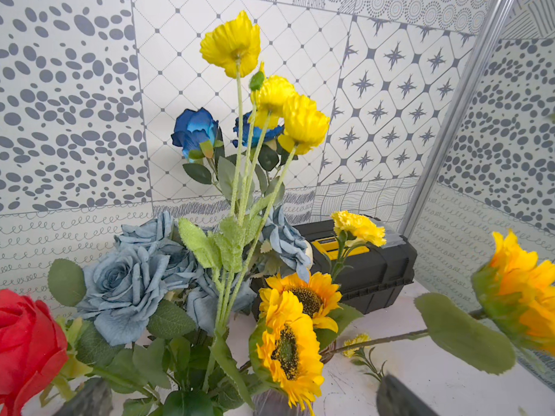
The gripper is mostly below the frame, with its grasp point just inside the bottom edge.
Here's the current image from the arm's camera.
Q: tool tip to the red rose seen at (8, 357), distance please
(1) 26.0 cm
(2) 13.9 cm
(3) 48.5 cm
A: 2
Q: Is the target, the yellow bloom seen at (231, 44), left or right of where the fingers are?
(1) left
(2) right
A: 1
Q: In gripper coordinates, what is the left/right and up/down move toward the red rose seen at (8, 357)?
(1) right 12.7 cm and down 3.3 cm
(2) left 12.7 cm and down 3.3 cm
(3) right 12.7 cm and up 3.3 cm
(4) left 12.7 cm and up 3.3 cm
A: 2
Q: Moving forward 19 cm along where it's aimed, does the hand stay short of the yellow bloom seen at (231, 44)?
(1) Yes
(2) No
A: 1
